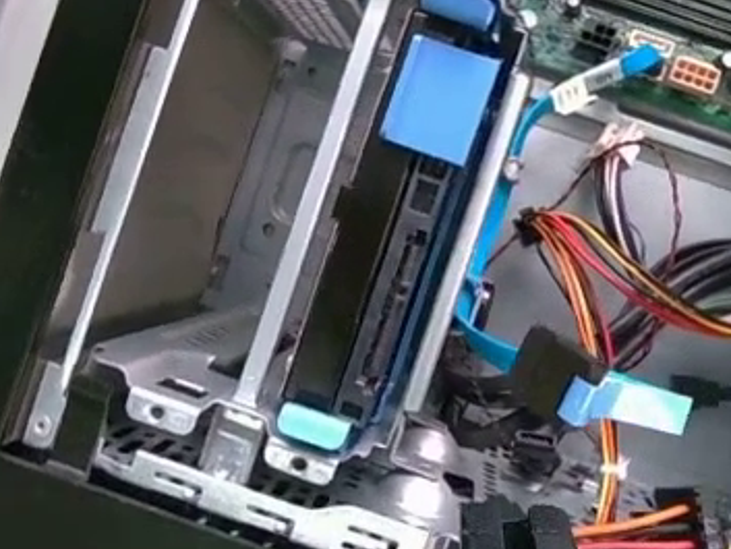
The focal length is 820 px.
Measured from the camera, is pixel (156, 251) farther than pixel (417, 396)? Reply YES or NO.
YES.
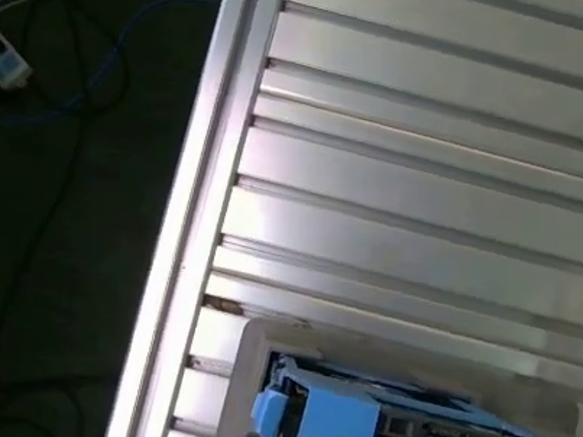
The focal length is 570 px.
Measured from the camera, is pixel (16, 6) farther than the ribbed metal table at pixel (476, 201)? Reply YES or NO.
YES.
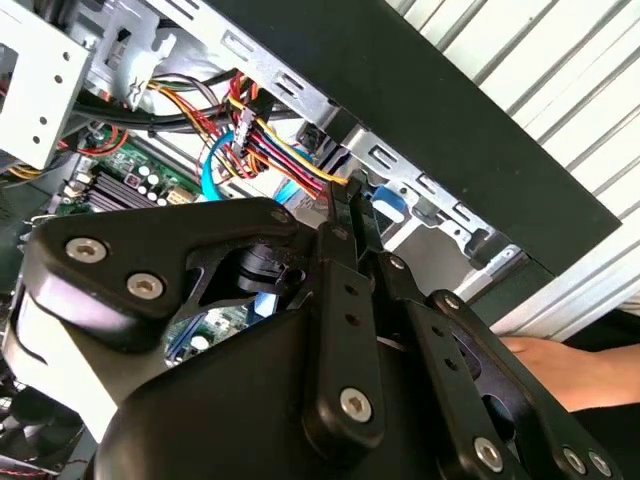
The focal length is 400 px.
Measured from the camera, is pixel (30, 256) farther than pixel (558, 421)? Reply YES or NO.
NO.
